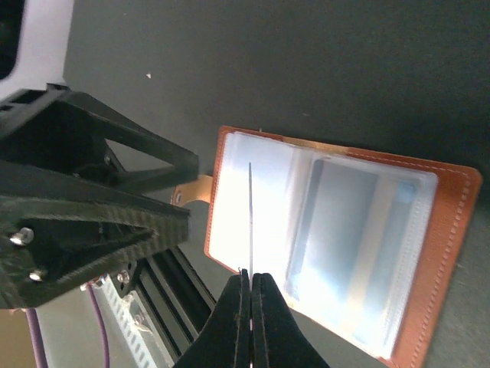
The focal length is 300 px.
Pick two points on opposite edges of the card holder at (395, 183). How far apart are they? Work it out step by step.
Real size ≈ 15.6 cm
Edge pixels: (207, 229), (451, 270)
Apparent size = √((451 − 207)² + (270 − 229)²) = 247 px
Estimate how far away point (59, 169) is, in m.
0.160
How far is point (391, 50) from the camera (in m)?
0.144
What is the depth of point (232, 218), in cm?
21.3
